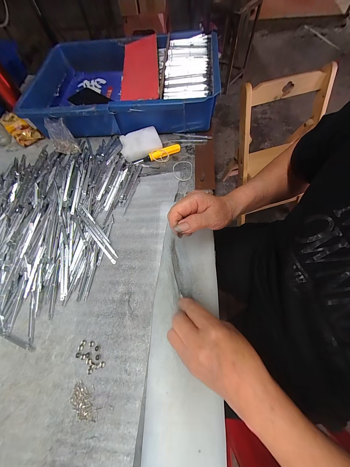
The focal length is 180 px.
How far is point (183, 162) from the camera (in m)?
0.364
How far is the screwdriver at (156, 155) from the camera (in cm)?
38.5
